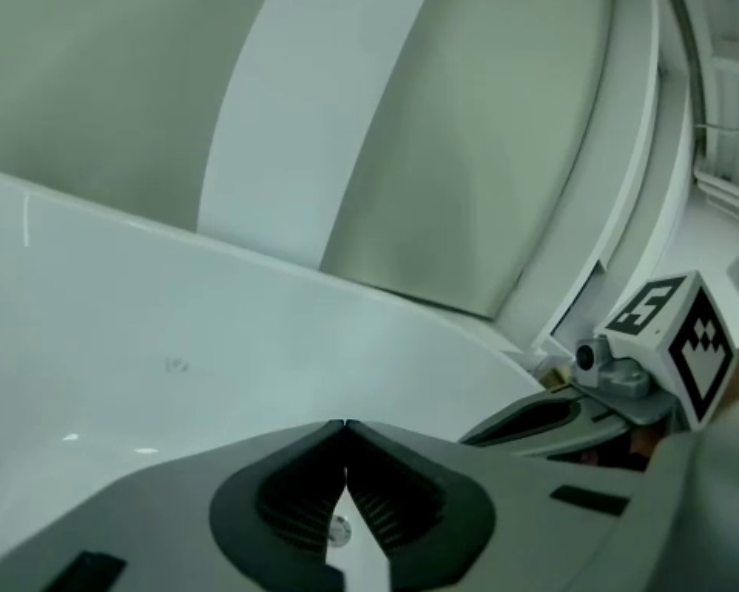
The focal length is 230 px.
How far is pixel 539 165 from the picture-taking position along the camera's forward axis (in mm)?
646

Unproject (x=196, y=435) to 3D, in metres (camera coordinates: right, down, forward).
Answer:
(-0.333, 0.277, 0.339)

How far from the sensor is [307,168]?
0.301m

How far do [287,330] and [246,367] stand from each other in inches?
3.95

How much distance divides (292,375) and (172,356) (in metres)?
0.208

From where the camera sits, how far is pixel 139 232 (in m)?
0.221

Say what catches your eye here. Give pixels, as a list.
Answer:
- tub wall (77, 356)

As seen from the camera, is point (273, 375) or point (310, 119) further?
point (273, 375)

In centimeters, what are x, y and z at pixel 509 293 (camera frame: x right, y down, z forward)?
(59.1, -1.3, 92.2)

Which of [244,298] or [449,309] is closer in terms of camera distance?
[244,298]

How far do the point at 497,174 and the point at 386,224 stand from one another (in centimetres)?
38.0

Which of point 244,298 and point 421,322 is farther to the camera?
point 421,322

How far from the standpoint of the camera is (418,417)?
0.464 m

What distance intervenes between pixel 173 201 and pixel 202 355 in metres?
0.322

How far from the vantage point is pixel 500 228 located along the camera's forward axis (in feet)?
2.374

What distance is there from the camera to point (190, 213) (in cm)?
38.4

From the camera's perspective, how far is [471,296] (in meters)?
0.845

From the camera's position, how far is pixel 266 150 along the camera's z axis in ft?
0.877
